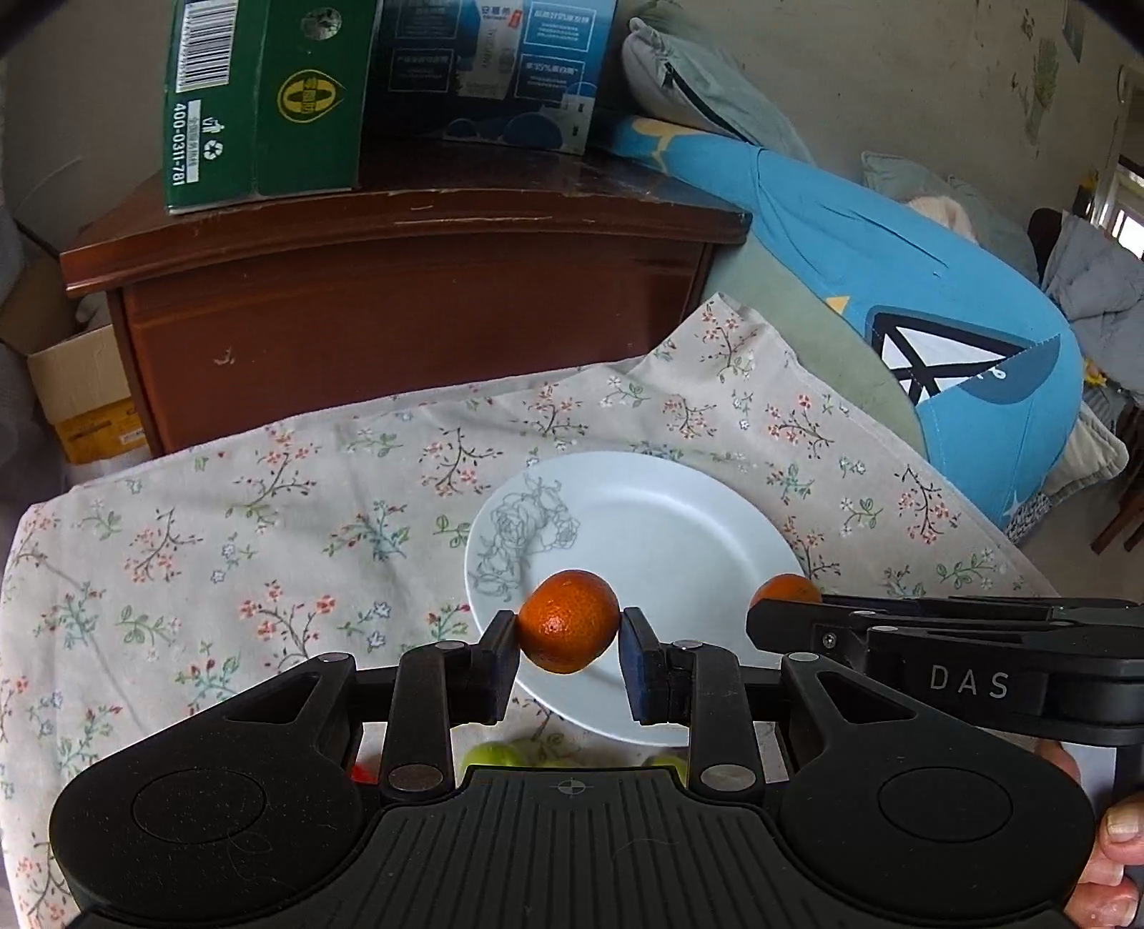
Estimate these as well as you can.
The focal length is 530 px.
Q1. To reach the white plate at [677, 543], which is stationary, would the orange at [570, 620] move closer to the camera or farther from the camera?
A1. farther

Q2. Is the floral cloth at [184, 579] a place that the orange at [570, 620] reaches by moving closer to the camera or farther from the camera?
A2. farther

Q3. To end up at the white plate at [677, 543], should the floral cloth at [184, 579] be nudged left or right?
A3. right

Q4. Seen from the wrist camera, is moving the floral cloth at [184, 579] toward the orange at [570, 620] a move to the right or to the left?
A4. right

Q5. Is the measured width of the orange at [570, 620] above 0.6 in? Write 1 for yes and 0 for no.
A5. 1

